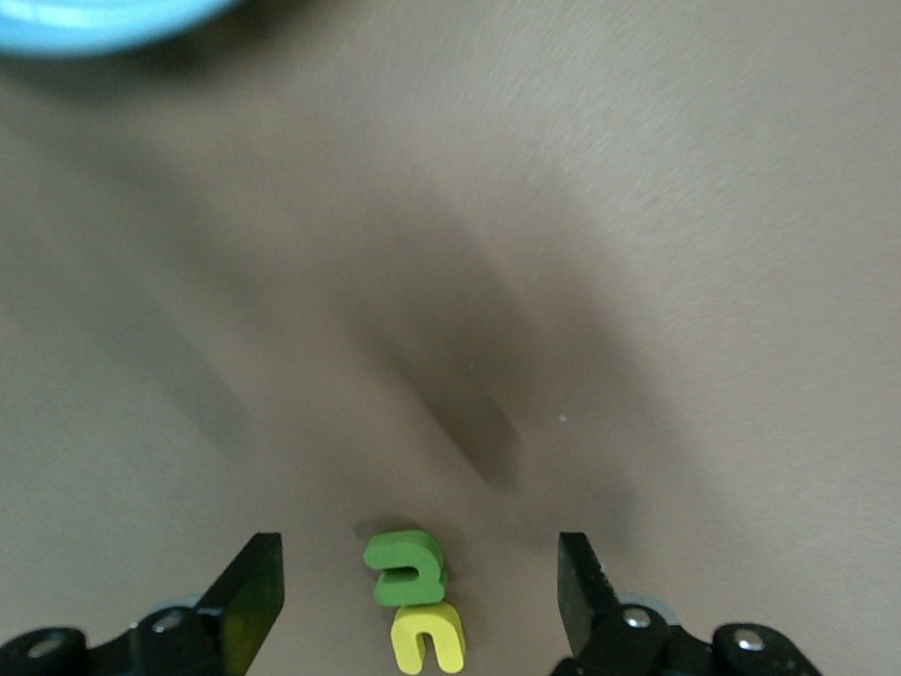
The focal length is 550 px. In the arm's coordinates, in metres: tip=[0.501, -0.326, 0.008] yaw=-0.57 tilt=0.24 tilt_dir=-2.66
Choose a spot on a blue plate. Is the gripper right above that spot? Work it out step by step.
Blue plate: at (35, 27)
Going straight down, the gripper lands at: (428, 522)
Gap right in the image ≈ -0.083 m
Gap up in the image ≈ 0.142 m
Image right, in the arm's axes = (cos(yaw), sin(yaw)) = (cos(-0.57), sin(-0.57)) = (0.842, -0.540)
Image up, in the arm's axes = (-sin(yaw), cos(yaw)) = (0.540, 0.842)
Move = gap right × image right + gap up × image up = -0.083 × (0.842, -0.540) + 0.142 × (0.540, 0.842) = (0.007, 0.164) m
Target = tip + move = (0.501, -0.326) + (0.007, 0.164) = (0.508, -0.162) m
Length of the move = √(0.007² + 0.164²) = 0.164 m
Lined up (within 0.02 m)? 0.164 ≥ 0.02, so no
